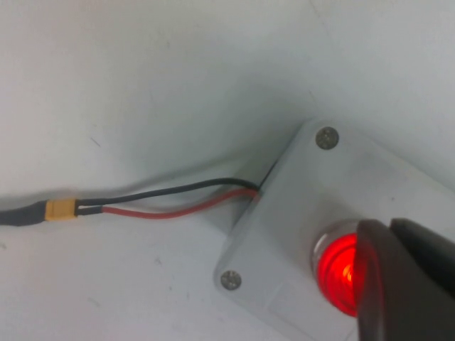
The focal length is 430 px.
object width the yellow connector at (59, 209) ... 0.01 m
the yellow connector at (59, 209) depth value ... 0.22 m
